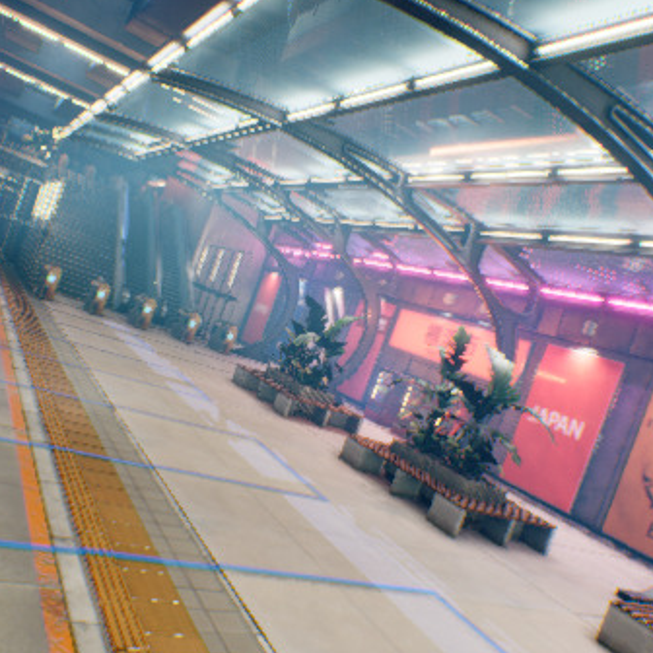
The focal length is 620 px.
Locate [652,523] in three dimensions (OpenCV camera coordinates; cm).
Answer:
(772, 472, 1540)

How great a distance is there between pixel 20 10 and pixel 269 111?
24966 mm

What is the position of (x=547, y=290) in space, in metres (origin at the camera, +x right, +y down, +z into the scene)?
(6.42, -1.05, 18.78)

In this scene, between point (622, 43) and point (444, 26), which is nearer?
point (622, 43)

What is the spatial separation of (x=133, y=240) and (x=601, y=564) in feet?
97.3

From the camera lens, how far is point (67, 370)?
43.1ft

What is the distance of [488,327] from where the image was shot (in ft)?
71.1

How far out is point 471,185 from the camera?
13.9 m

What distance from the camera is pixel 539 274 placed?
20.6 meters

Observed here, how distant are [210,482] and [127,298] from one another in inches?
860

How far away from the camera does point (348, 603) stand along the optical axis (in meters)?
6.87

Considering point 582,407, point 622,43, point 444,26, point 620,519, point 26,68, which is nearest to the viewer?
point 622,43

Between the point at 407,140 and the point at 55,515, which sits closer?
the point at 55,515

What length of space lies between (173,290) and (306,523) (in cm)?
2737

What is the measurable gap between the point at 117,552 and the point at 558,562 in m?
9.45

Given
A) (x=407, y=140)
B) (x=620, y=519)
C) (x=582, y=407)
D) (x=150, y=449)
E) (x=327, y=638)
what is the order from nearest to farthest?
(x=327, y=638)
(x=150, y=449)
(x=620, y=519)
(x=582, y=407)
(x=407, y=140)

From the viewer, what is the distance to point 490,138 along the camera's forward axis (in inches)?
1251

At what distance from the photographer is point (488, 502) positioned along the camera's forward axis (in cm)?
1243

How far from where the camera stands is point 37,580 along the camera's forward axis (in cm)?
506

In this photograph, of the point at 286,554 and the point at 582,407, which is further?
the point at 582,407

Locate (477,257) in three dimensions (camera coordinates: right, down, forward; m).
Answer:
(4.14, -1.92, 17.68)

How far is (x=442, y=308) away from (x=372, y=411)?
470 cm

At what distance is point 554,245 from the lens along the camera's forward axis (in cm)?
1508
